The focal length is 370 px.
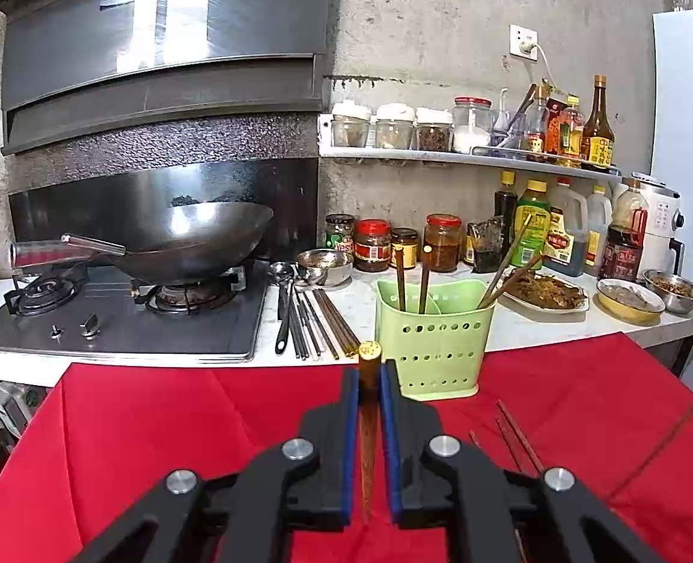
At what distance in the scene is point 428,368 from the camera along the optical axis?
17.07 inches

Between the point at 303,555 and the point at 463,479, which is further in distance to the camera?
the point at 303,555

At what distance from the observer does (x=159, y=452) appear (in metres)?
0.346

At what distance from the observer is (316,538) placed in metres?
0.269

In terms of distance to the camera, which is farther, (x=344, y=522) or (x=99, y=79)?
(x=99, y=79)

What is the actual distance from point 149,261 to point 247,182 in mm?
380

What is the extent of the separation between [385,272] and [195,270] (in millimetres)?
456

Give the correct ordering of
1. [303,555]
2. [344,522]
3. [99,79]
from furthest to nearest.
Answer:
[99,79] → [303,555] → [344,522]

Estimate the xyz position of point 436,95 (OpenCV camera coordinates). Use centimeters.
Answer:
(21.3, -45.3, 79.9)

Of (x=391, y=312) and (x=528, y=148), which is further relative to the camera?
(x=528, y=148)

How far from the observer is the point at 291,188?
2.790ft

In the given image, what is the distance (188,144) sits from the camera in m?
0.781

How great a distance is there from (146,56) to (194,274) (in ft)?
1.762

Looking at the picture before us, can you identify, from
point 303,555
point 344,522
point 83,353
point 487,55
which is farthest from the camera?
point 487,55

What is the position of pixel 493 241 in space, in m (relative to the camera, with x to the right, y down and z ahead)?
(0.370, -0.103, 0.884)

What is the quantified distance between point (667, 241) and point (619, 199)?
0.217 meters

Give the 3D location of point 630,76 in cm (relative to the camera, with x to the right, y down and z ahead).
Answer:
(89.2, -66.6, 78.1)

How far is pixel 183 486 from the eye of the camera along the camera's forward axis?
0.063 metres

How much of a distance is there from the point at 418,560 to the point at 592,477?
0.220 m

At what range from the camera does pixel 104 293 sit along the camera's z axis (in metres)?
0.702

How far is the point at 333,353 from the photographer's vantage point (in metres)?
0.553

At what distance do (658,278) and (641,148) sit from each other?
0.476 m

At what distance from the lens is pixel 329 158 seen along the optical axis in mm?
839
